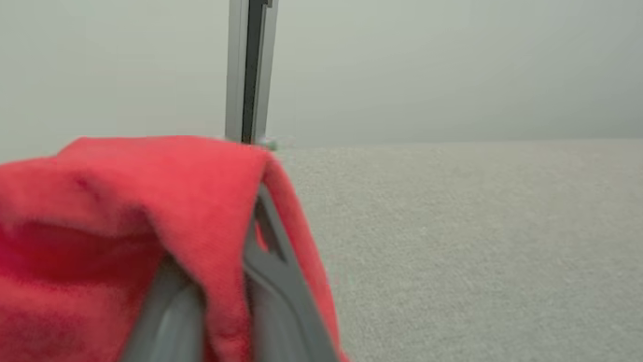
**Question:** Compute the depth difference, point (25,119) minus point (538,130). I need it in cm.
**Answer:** -38.0

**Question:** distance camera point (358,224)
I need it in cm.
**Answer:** 39.5

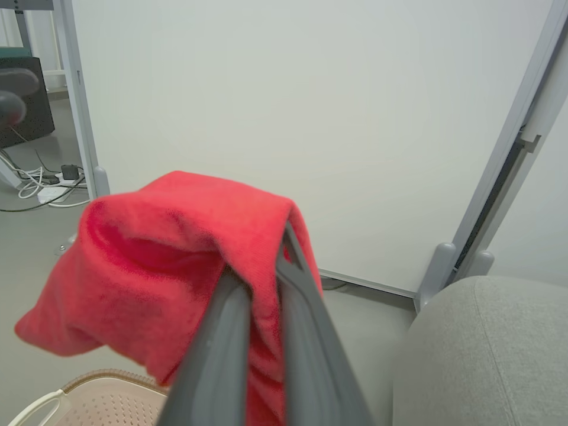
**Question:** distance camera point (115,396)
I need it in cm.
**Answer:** 41.9

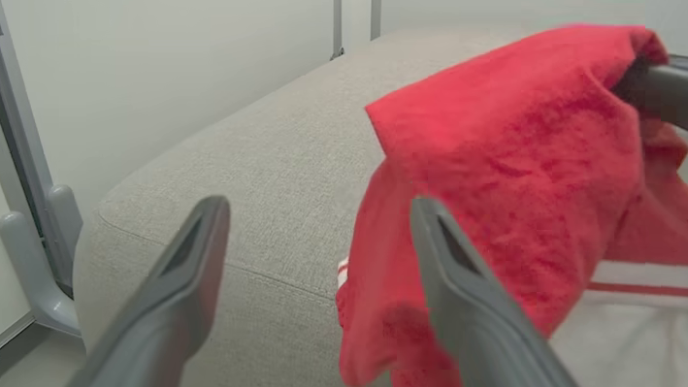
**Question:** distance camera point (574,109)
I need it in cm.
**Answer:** 15.0

